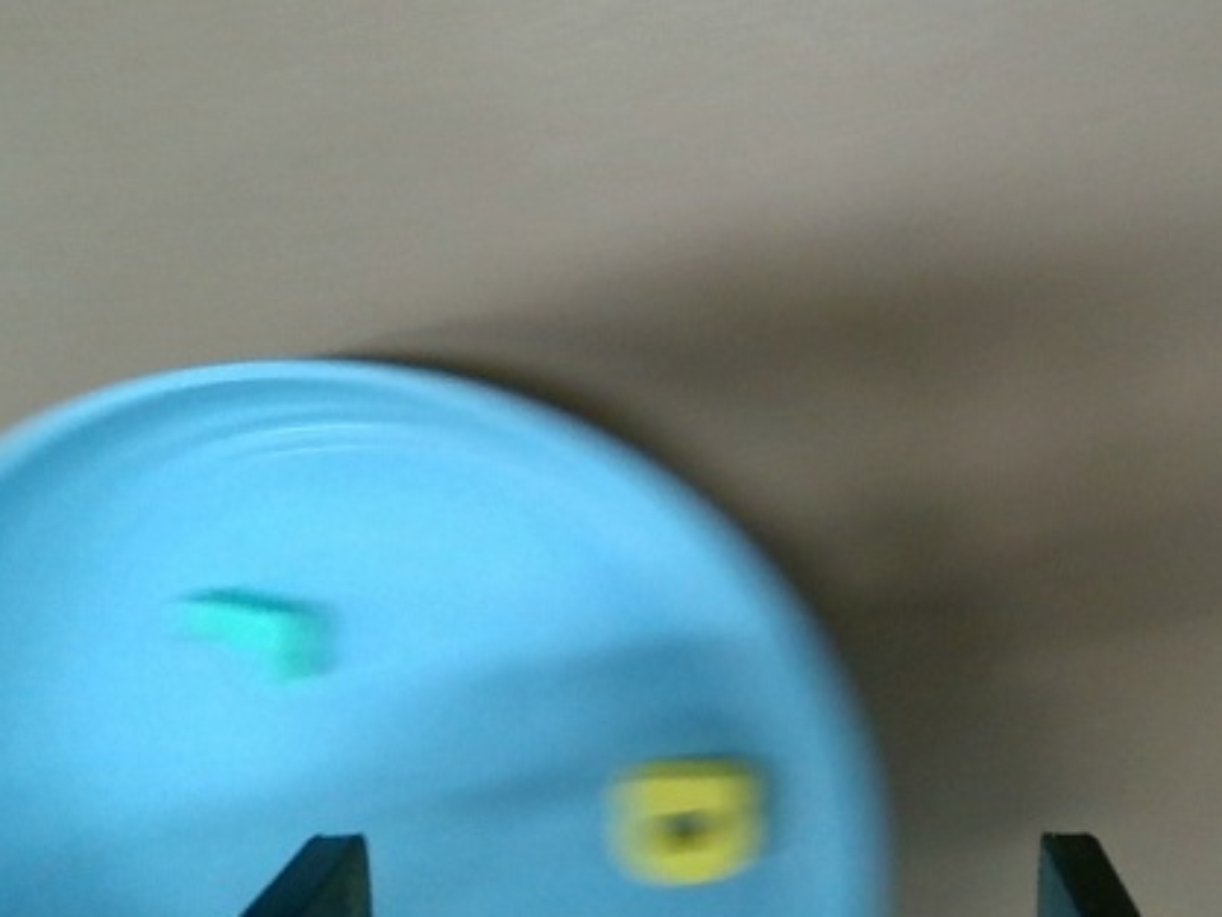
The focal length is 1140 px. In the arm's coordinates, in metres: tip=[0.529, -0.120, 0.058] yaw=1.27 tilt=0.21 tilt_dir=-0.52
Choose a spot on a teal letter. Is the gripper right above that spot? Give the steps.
Teal letter: pixel (262, 628)
Going straight down, the gripper lands at: (736, 680)
Offset right in the picture ≈ -0.094 m
Offset up in the picture ≈ 0.007 m
Picture right, in the arm's axes = (cos(yaw), sin(yaw)) = (cos(1.27), sin(1.27)) = (0.296, 0.955)
Picture up, in the arm's axes = (-sin(yaw), cos(yaw)) = (-0.955, 0.296)
Move = offset right * picture right + offset up * picture up = -0.094 * (0.296, 0.955) + 0.007 * (-0.955, 0.296) = (-0.035, -0.088) m
Target = tip + move = (0.529, -0.120) + (-0.035, -0.088) = (0.494, -0.208) m
Distance to move = sqrt((-0.035)^2 + (-0.088)^2) = 0.095 m
Lined up (within 0.02 m)? 0.095 >= 0.02, so no
